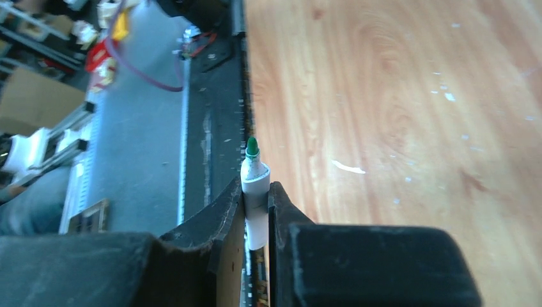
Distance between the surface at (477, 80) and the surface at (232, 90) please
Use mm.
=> 295 mm.
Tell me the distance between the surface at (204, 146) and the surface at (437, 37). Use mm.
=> 310 mm.
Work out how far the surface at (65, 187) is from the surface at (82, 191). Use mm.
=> 135 mm.
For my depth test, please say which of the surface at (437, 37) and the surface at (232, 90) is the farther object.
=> The surface at (232, 90).
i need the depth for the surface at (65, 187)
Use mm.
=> 715 mm.
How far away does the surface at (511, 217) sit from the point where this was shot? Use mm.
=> 191 mm.
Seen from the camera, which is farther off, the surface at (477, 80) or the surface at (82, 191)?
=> The surface at (82, 191).
